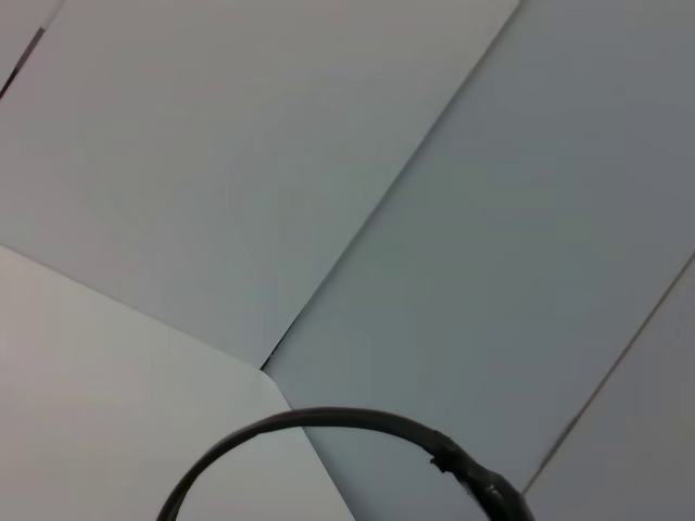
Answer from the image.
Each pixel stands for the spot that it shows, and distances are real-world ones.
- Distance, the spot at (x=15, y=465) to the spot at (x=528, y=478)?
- Just about 36.4 cm.
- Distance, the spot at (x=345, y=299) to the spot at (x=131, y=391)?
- Just about 30.1 cm.
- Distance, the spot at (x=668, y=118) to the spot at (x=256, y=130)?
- Just about 41.2 cm.
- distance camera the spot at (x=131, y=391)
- Depth: 56.2 cm.
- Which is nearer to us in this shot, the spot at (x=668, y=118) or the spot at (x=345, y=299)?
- The spot at (x=668, y=118), by the look of it.
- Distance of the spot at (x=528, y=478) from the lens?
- Around 52.2 cm.
